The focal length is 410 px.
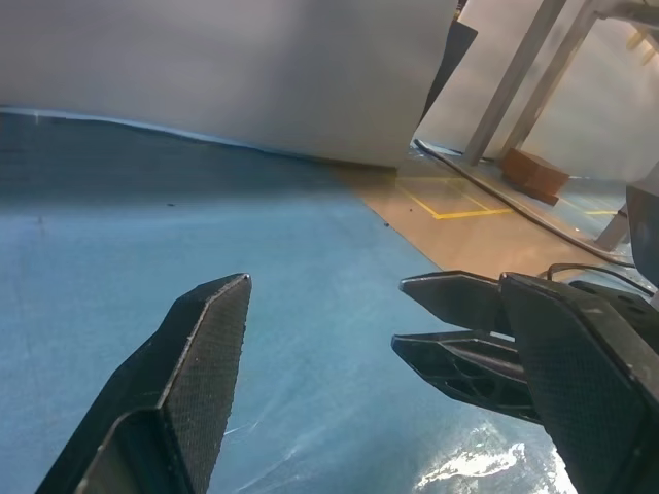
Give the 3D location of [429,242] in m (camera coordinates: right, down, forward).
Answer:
(0.128, -0.011, 0.515)

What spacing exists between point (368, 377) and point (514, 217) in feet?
1.841

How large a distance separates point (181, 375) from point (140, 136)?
0.502 metres

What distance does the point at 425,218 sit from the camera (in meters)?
0.579

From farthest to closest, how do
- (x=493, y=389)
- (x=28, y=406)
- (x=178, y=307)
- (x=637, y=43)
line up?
(x=637, y=43) > (x=28, y=406) > (x=493, y=389) > (x=178, y=307)

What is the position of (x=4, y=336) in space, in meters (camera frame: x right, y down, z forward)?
(-0.177, 0.046, 0.216)

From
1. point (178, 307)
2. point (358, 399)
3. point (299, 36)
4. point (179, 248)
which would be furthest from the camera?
point (299, 36)

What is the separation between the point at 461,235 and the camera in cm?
57.0

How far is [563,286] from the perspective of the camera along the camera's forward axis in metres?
0.091

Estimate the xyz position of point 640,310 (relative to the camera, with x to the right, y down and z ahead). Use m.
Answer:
(0.125, 0.024, 0.159)

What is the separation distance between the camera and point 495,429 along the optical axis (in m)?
0.278

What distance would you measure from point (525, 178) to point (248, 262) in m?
0.746

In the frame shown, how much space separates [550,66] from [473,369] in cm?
100.7

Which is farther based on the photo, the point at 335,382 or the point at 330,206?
the point at 330,206

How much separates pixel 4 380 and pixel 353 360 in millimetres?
201

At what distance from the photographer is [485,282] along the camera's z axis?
7.85 inches

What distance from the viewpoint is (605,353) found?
0.220 ft

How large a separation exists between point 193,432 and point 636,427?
0.231ft

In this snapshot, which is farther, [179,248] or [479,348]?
[179,248]

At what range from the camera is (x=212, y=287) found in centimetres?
9.1

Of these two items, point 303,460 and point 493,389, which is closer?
point 493,389

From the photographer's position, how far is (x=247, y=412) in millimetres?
226

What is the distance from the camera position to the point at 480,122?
0.894 m
